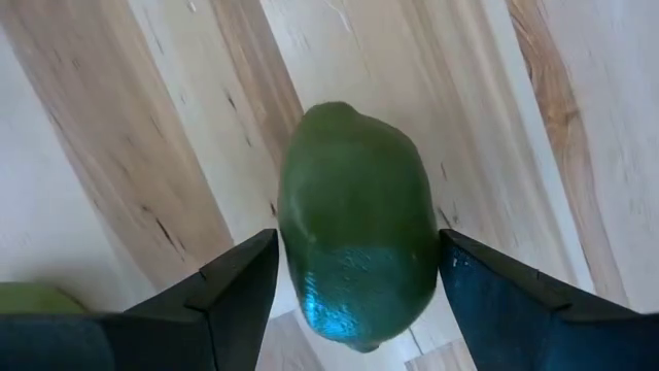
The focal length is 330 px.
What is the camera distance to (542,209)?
137 millimetres

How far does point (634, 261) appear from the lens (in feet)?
0.466

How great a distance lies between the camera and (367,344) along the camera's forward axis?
95 millimetres

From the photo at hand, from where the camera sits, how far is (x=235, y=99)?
12.5cm

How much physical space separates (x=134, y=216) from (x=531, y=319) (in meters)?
0.132

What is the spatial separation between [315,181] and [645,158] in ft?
0.469

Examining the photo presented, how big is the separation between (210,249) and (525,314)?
0.108 metres

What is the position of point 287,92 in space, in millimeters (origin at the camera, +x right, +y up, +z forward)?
(-17, 36, 126)

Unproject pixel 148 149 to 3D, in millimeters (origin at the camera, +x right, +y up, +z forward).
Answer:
(-69, 14, 125)

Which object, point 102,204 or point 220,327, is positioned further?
point 102,204

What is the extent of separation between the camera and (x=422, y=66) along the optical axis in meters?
0.128

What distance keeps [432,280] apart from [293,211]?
4.5cm

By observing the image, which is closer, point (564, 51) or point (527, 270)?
point (527, 270)

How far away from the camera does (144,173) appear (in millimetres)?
126

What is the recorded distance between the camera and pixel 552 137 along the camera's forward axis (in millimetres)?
134

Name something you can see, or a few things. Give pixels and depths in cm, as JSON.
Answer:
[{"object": "dark green fruit", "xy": [354, 196], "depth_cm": 9.0}]

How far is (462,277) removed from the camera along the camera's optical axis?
88 millimetres
